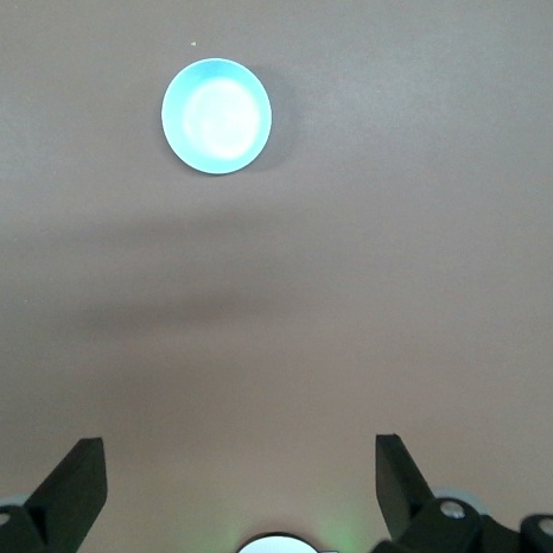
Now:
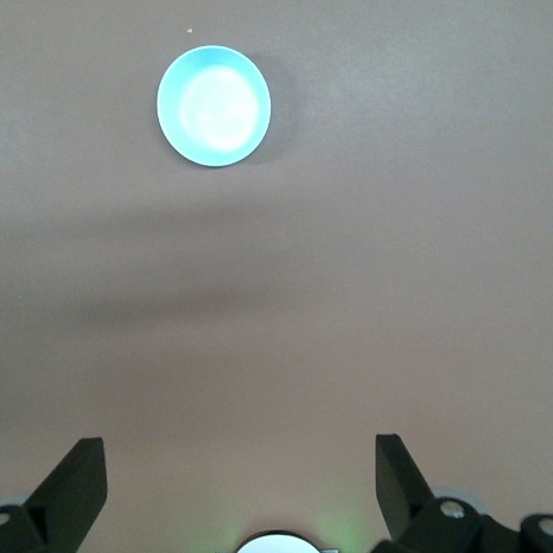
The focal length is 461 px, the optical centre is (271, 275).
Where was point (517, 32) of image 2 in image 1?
[508, 46]
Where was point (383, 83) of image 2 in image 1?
[380, 94]
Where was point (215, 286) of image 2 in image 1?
[217, 290]
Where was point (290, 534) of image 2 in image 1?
[289, 536]
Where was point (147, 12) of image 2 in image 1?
[153, 26]
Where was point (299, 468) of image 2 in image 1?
[299, 470]
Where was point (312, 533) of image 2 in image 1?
[311, 535]
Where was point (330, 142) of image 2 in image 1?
[329, 151]
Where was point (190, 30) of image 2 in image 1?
[194, 43]
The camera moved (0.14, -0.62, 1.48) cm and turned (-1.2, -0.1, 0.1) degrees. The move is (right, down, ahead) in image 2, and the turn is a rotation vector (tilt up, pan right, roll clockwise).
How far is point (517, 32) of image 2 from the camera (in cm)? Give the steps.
Same point in image 1: (508, 46)
Lens distortion: small
Corrected for the turn = (508, 46) rotated by (1.2, 0.1, -0.1) degrees = (511, 33)
Shift in x = 511 − 517 = -6 px, too small to triangulate
Depth by eye ≈ 49.1 cm
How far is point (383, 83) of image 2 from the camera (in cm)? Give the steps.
Same point in image 1: (380, 94)
Lens distortion: small
Corrected for the turn = (380, 94) rotated by (1.2, 0.1, -0.1) degrees = (381, 82)
Shift in x = 381 − 383 = -2 px, too small to triangulate
Depth by eye ≈ 50.8 cm
